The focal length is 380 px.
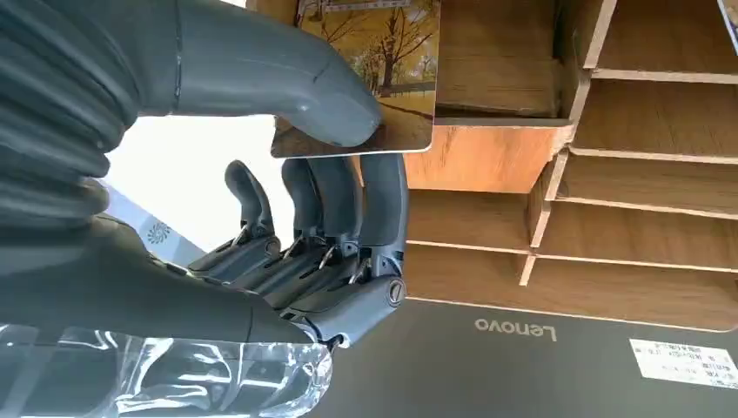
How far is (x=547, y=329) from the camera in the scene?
0.291 m

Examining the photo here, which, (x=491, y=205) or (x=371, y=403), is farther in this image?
(x=371, y=403)

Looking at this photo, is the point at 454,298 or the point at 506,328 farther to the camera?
the point at 506,328

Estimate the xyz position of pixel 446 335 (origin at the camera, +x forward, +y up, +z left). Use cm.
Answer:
(29.1, -9.6, -5.9)

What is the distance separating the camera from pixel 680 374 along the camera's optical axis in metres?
0.262

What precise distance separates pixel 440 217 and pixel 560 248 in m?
0.055

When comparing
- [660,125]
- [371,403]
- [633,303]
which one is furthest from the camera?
[371,403]

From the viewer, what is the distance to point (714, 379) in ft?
0.848

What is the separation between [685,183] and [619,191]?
2.6 centimetres

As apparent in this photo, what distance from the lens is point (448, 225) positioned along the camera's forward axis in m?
0.179

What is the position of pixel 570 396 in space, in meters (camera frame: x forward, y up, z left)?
(0.255, -0.127, -0.137)

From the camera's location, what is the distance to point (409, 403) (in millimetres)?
257

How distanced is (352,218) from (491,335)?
0.610 feet

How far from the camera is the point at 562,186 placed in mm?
149

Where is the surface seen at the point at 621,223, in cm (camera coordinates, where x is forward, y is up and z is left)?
(17.1, -0.5, -11.5)

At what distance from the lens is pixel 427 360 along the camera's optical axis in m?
0.278

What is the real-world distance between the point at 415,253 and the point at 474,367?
0.125 meters

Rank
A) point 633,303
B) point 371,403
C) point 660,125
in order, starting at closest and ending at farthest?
point 660,125
point 633,303
point 371,403

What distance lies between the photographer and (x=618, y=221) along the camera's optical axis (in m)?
0.171

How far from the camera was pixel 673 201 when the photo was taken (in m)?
0.142

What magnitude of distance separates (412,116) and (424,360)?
21.1 centimetres
